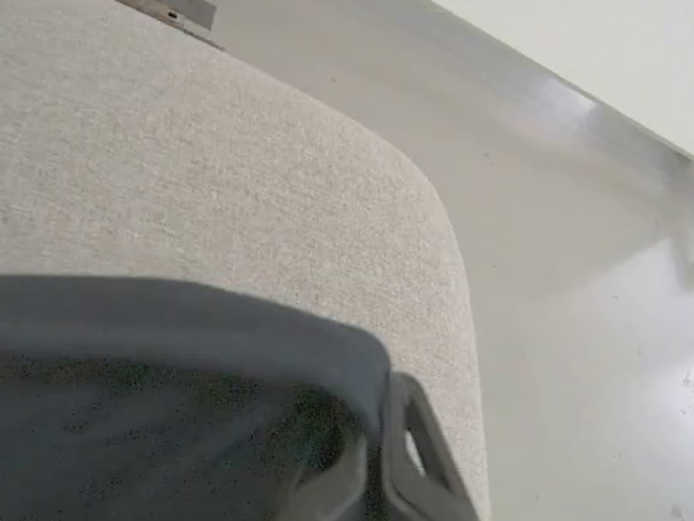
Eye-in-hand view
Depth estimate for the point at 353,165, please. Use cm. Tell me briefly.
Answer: The depth of the point at 353,165 is 35.5 centimeters.
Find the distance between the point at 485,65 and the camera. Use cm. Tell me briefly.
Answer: The camera sees the point at 485,65 at a depth of 118.5 centimeters.
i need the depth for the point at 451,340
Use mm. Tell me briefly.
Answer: The distance from the camera to the point at 451,340 is 336 millimeters.
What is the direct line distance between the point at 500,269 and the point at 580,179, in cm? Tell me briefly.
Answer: Measured in 3D, the distance from the point at 500,269 to the point at 580,179 is 33.3 centimeters.
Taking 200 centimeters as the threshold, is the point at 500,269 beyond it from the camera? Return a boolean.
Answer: False
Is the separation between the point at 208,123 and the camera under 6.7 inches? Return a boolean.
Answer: False
